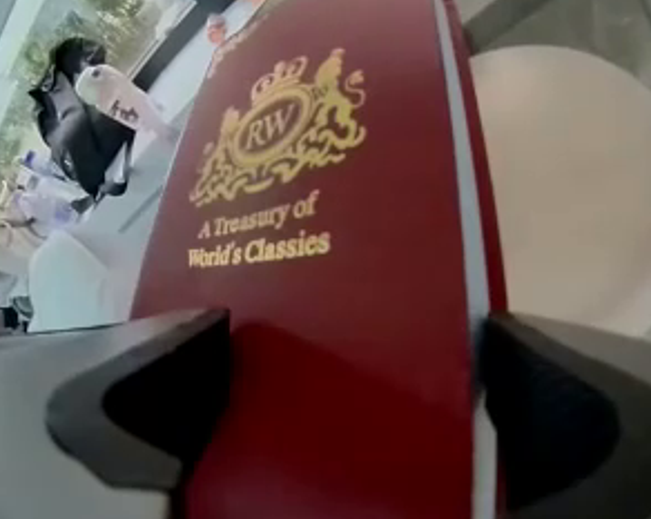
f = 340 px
What depth does the camera see the point at (304, 145) at? Measure in cm.

12.6 cm

What's the camera's distance to the point at (250, 223)? Measure in cm.

13.5 cm

Out of the point at (395, 83) and the point at (226, 110), which one is the farther away?

the point at (226, 110)

The point at (386, 259) and the point at (130, 279): which of them is farther from the lens?

the point at (130, 279)

Quick one: depth of the point at (411, 212)? Measure in cm.

10.2 cm

